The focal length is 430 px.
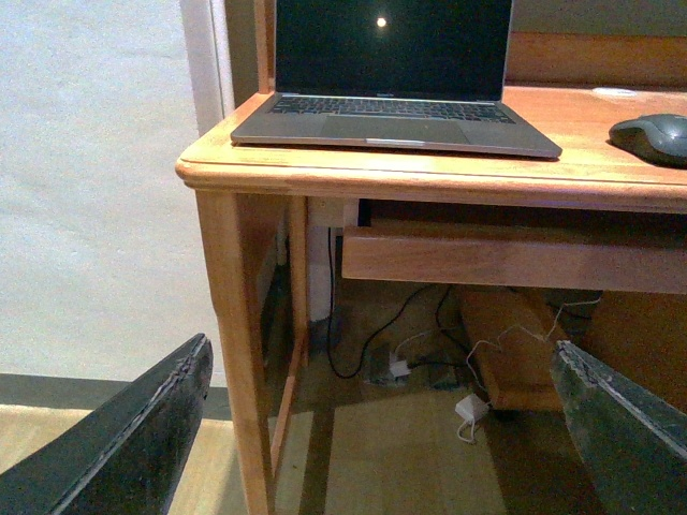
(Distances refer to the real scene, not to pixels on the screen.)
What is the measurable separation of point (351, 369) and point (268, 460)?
53.3 cm

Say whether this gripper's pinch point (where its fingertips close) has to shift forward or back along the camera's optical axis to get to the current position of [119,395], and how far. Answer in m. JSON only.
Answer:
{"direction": "back", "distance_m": 0.025}

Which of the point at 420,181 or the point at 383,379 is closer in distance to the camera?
the point at 420,181

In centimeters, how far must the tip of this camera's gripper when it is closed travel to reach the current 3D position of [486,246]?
30.5

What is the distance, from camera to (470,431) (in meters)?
1.012

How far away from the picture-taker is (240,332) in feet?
1.551

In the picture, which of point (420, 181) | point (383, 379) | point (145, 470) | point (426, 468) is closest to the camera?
point (145, 470)

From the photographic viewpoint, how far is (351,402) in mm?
1071

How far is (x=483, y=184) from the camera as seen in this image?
342 millimetres

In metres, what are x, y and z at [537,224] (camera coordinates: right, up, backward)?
(0.177, 0.036, -0.389)

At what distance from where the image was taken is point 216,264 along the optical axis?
1.378ft

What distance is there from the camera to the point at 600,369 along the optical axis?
87 millimetres

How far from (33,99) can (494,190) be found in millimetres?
666

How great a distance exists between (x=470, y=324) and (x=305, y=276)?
0.516 meters

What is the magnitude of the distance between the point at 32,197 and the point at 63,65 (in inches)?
9.37

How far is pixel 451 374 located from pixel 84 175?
96.0cm

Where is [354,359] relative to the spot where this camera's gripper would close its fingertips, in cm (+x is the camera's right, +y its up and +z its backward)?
(2.3, -24.6, -108.8)

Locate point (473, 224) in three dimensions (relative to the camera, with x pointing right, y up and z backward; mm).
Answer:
(118, 35, -386)

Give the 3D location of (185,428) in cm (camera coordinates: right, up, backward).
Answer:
(-3.2, -3.4, -8.7)

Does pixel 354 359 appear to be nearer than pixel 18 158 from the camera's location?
No

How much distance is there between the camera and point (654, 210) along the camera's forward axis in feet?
1.152

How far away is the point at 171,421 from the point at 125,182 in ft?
2.319

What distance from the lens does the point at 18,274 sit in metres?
0.799

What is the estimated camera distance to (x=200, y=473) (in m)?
0.908

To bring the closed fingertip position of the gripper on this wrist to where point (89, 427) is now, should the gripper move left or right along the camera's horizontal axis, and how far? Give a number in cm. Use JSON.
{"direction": "left", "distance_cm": 5.0}

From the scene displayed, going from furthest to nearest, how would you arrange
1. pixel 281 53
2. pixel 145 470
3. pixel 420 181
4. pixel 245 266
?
pixel 281 53, pixel 245 266, pixel 420 181, pixel 145 470

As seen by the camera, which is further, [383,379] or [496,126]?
[383,379]
